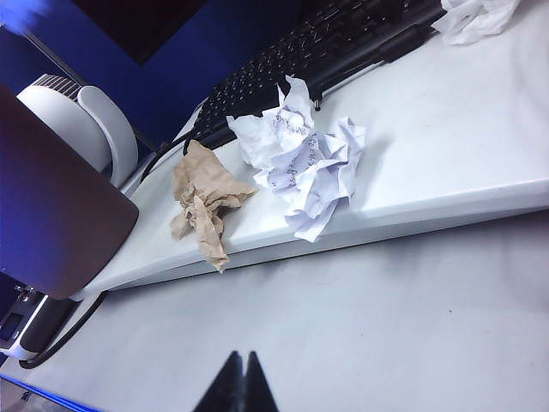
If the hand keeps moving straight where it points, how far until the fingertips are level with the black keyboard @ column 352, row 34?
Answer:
Around 364 millimetres forward.
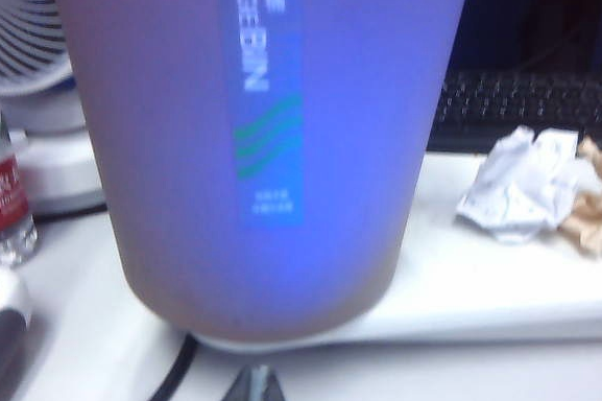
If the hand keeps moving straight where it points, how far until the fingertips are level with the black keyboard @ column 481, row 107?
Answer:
Around 373 millimetres forward.
